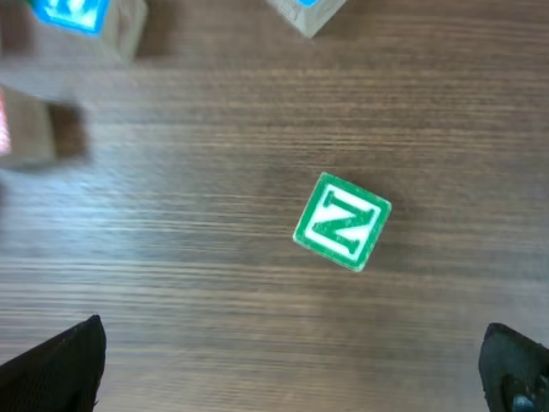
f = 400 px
Reading across the image the way English is read, which one comes later, the green-lettered cube @ (347,213) or the blue-edged cube @ (93,6)?
(A) the green-lettered cube (B) the blue-edged cube
A
If you're looking at the blue-edged cube @ (93,6) in the image and want to look at the green-lettered cube @ (347,213) next, which way do you shift your gaze, right or left?
(A) left (B) right
B
If the robot must leave behind whichever item appears nearer the top of the photo, which of the blue-edged cube @ (93,6) or the green-lettered cube @ (347,213) does it take?
(A) the blue-edged cube (B) the green-lettered cube
B
